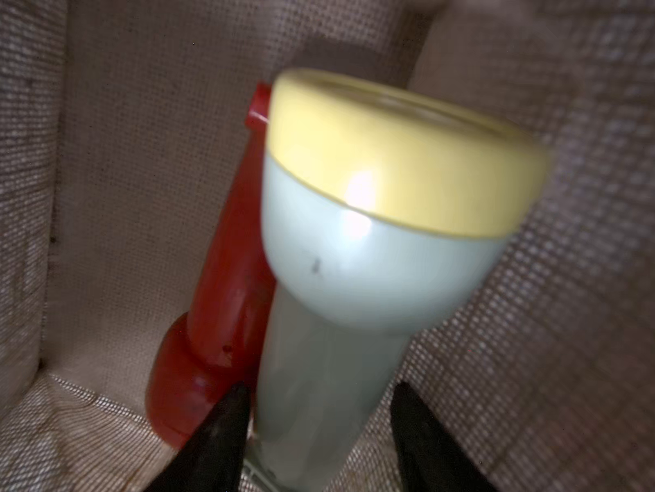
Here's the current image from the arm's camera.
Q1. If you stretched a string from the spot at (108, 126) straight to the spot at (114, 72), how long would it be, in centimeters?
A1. Roughly 1.9 cm.

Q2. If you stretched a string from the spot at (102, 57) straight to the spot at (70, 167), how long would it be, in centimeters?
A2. Roughly 4.4 cm.

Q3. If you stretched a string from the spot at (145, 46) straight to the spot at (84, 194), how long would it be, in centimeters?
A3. Roughly 6.2 cm.

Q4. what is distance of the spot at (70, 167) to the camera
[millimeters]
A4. 111 mm from the camera.

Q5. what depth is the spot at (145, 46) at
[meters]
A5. Approximately 0.095 m.

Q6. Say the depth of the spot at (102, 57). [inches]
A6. The camera is 3.8 in from the spot at (102, 57).

